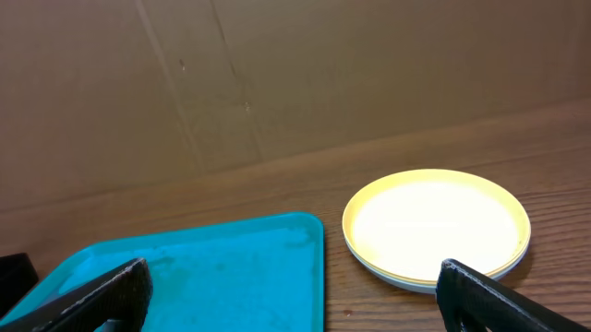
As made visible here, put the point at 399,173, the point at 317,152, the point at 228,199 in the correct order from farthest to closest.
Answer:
the point at 317,152 > the point at 228,199 > the point at 399,173

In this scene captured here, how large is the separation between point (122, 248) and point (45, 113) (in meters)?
0.419

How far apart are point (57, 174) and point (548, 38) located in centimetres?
106.1

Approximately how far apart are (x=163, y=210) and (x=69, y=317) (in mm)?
546

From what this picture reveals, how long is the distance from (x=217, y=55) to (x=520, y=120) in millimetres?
562

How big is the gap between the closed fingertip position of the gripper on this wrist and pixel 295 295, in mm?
238

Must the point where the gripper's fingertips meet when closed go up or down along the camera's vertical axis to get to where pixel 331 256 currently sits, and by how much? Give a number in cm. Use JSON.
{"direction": "down", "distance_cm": 7.3}

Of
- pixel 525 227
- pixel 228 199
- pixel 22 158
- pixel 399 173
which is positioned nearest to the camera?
pixel 525 227

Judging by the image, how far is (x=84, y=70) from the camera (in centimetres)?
61.1

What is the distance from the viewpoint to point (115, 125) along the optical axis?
657 mm

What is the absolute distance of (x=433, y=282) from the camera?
260mm

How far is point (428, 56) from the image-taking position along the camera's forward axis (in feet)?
1.747

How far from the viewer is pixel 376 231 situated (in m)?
0.360

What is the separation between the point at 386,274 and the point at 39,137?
0.808 metres

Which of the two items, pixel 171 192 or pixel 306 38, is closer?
pixel 306 38

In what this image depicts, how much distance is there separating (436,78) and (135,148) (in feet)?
2.115

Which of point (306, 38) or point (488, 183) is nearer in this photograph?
point (488, 183)

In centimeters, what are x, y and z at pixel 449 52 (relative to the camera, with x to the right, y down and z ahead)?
(27.6, -19.9, 52.5)

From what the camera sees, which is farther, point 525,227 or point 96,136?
point 96,136

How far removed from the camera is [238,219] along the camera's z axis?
473 mm

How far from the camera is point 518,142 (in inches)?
18.24

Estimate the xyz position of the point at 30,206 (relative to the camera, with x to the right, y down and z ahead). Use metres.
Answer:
(-0.691, 0.109, 0.783)

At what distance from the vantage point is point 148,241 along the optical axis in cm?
46.4

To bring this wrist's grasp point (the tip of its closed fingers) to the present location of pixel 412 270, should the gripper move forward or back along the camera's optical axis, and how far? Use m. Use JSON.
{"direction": "forward", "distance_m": 0.202}

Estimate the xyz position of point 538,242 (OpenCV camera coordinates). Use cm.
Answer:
(24.5, 7.7, 29.6)

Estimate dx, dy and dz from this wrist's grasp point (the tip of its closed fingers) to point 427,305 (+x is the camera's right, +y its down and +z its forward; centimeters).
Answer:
(12.1, 9.2, 17.2)

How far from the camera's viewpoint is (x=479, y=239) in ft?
1.008
